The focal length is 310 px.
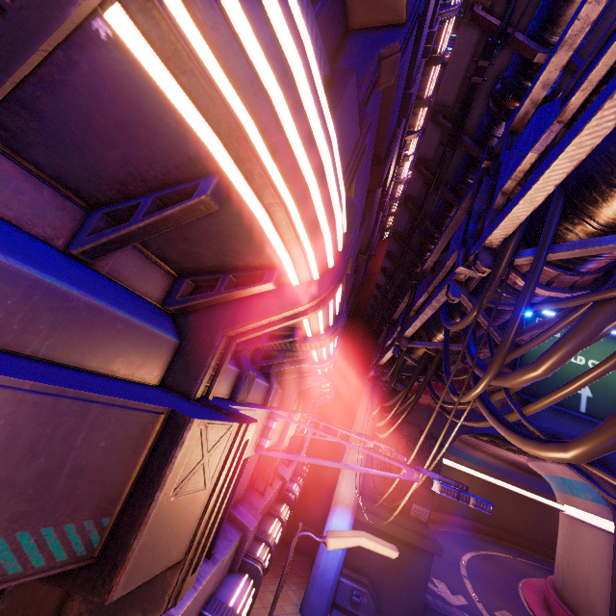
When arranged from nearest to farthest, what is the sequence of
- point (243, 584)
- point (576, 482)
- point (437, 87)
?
point (243, 584) → point (576, 482) → point (437, 87)

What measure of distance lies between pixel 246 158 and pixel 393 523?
20237mm

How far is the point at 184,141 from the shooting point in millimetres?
1193

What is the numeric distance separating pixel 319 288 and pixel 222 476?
137cm

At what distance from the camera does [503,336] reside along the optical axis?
4098mm

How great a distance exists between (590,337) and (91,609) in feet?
13.8

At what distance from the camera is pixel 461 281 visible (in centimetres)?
518

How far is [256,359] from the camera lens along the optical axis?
4484mm

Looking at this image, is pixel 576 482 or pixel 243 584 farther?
pixel 576 482

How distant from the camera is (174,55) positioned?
0.95 metres

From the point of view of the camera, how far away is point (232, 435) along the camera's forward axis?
1.85m

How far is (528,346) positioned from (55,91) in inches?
240

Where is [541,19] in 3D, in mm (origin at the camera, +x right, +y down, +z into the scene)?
(3526, -4354, 4652)

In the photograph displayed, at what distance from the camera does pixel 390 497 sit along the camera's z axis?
1748cm

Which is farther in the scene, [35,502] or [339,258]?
[339,258]

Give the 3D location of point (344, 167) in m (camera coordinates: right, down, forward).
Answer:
(0.29, -1.11, 2.45)

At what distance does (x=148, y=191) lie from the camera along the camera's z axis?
4.72 ft

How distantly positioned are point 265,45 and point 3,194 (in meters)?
1.23

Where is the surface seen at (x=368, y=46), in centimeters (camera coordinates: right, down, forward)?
(59, -255, 300)

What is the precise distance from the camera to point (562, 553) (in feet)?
87.8

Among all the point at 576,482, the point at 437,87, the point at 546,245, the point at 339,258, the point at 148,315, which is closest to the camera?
the point at 148,315

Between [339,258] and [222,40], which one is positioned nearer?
[222,40]

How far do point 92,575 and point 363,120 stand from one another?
3.36 meters
